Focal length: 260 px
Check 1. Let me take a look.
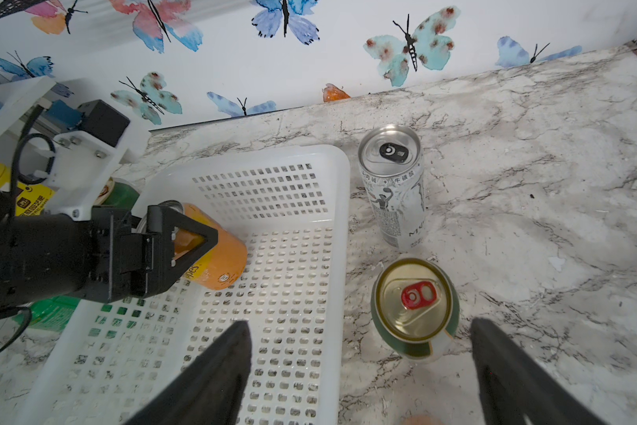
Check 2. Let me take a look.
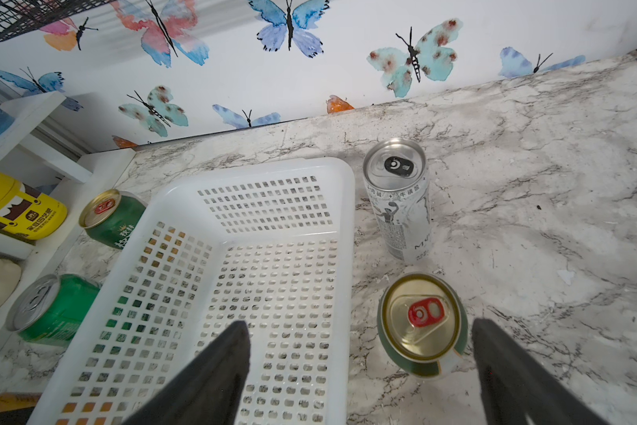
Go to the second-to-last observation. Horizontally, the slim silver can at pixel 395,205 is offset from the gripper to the right.
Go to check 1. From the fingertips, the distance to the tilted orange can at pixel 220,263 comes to 0.26m.
